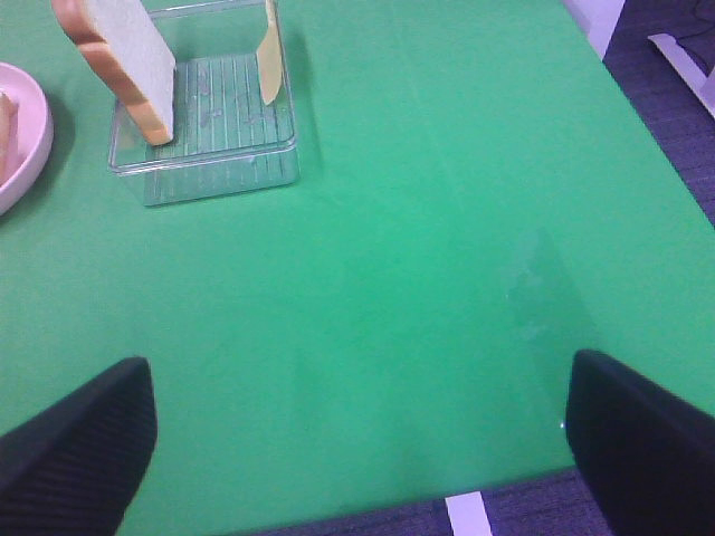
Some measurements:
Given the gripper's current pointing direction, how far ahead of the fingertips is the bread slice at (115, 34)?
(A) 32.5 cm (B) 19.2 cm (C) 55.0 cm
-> A
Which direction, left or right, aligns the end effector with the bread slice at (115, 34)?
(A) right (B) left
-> B
